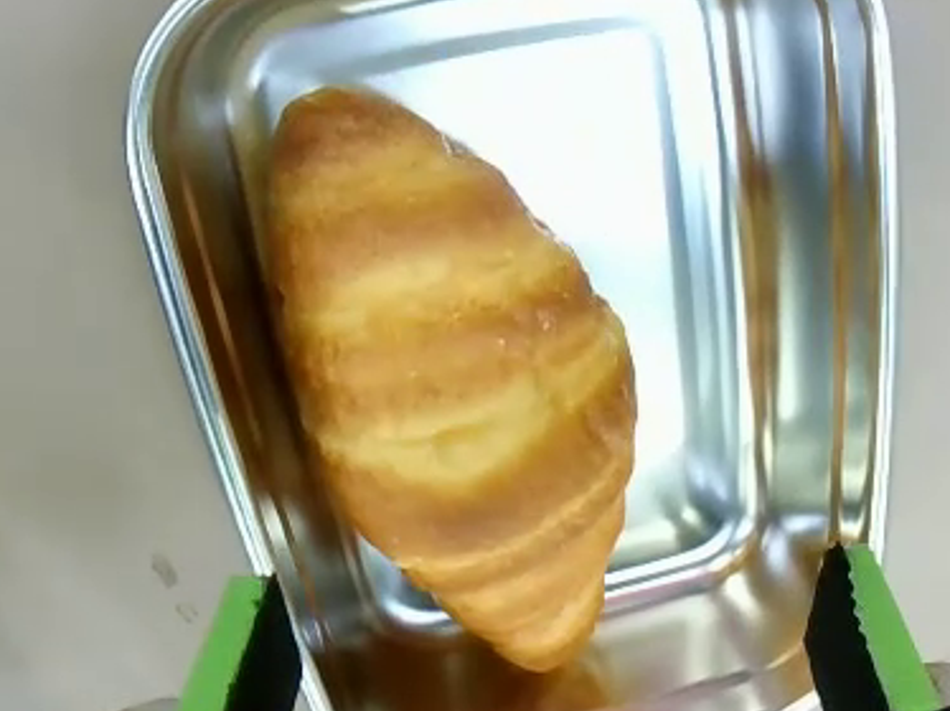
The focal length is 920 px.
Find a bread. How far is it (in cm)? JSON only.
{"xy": [445, 366], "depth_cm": 16.7}
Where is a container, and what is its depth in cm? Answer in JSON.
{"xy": [826, 176], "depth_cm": 16.7}
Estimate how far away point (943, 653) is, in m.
0.29
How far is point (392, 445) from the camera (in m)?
0.17
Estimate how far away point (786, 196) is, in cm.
18.5
